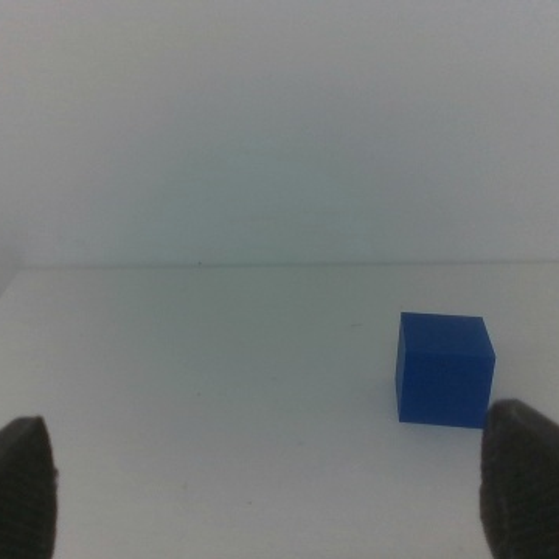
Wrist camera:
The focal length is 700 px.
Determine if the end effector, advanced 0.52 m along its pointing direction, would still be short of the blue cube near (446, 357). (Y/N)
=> N
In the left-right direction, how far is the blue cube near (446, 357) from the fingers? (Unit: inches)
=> For the blue cube near (446, 357): 4.3 in to the right.
